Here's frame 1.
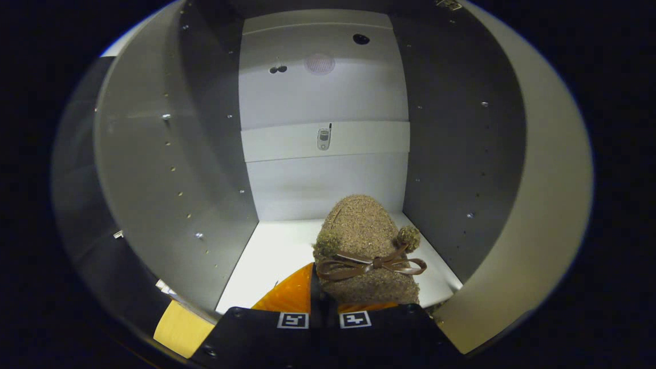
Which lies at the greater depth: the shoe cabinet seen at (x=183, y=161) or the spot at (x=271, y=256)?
spot at (x=271, y=256)

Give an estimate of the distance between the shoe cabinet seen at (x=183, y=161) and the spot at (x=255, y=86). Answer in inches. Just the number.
9.4

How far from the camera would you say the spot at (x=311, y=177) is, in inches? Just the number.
15.0

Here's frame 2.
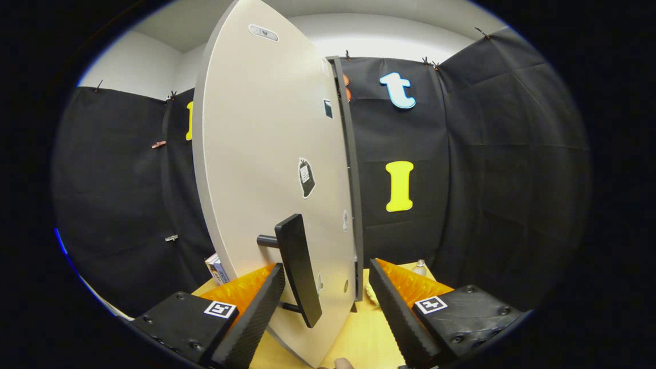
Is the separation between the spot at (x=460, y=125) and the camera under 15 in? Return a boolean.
False

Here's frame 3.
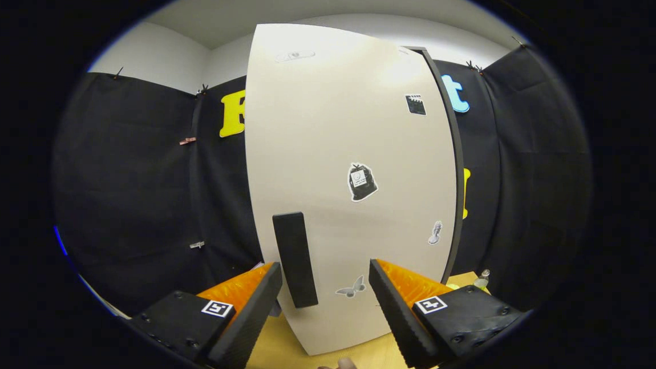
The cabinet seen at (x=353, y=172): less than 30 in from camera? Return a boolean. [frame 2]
True

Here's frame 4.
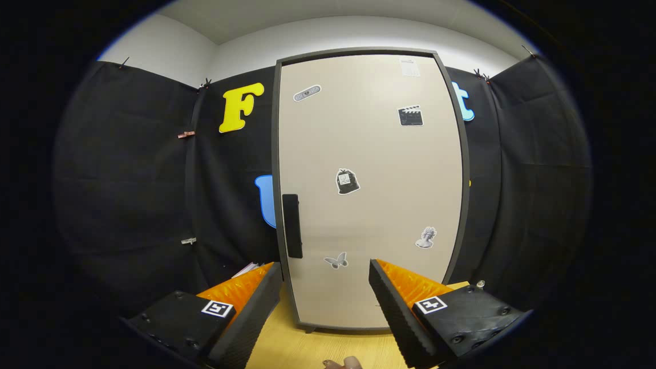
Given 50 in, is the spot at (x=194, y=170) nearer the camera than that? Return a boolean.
True

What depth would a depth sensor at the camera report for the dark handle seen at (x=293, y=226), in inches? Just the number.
14.3

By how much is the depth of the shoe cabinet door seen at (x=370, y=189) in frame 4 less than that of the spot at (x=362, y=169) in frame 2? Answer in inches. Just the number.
26.0

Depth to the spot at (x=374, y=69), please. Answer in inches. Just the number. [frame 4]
12.3

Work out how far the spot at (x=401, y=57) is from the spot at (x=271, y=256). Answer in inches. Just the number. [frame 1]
20.7

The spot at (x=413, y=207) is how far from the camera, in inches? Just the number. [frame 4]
12.4

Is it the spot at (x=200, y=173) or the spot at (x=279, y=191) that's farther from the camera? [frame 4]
spot at (x=200, y=173)

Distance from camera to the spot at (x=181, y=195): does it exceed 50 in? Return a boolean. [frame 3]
False

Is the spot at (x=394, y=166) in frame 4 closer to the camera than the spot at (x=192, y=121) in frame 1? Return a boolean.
False

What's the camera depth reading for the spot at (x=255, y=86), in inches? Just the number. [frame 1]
12.2

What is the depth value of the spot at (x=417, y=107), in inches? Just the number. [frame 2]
35.6

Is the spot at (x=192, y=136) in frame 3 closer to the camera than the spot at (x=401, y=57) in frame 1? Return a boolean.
False

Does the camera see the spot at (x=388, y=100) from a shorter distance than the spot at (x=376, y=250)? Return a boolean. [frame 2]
True

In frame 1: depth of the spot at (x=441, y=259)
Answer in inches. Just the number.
9.2

